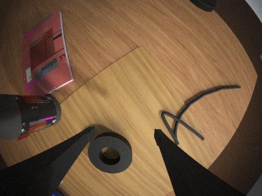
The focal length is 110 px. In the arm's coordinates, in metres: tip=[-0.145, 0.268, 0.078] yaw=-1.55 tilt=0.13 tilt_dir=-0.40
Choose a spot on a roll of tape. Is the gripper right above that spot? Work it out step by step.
Roll of tape: pixel (106, 161)
Going straight down, the gripper lands at: (125, 121)
Error right in the image ~ -0.030 m
Error up in the image ~ -0.066 m
Image right, in the arm's axes = (cos(yaw), sin(yaw)) = (cos(-1.55), sin(-1.55)) = (0.021, -1.000)
Image up, in the arm's axes = (-sin(yaw), cos(yaw)) = (1.000, 0.021)
Move = error right * image right + error up * image up = -0.030 * (0.021, -1.000) + (-0.066) * (1.000, 0.021) = (-0.067, 0.029) m
Target = tip + move = (-0.145, 0.268) + (-0.067, 0.029) = (-0.212, 0.297) m
Length of the move = sqrt((-0.067)**2 + 0.029**2) = 0.073 m
Lined up (within 0.02 m)? 0.073 >= 0.02, so no
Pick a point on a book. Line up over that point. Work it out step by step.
Book: pixel (45, 58)
Going straight down, the gripper lands at: (125, 121)
Error right in the image ~ -0.151 m
Error up in the image ~ 0.100 m
Image right, in the arm's axes = (cos(yaw), sin(yaw)) = (cos(-1.55), sin(-1.55)) = (0.021, -1.000)
Image up, in the arm's axes = (-sin(yaw), cos(yaw)) = (1.000, 0.021)
Move = error right * image right + error up * image up = -0.151 * (0.021, -1.000) + 0.100 * (1.000, 0.021) = (0.097, 0.153) m
Target = tip + move = (-0.145, 0.268) + (0.097, 0.153) = (-0.048, 0.421) m
Length of the move = sqrt(0.097**2 + 0.153**2) = 0.181 m
Lined up before the move (within 0.02 m)? 0.181 >= 0.02, so no
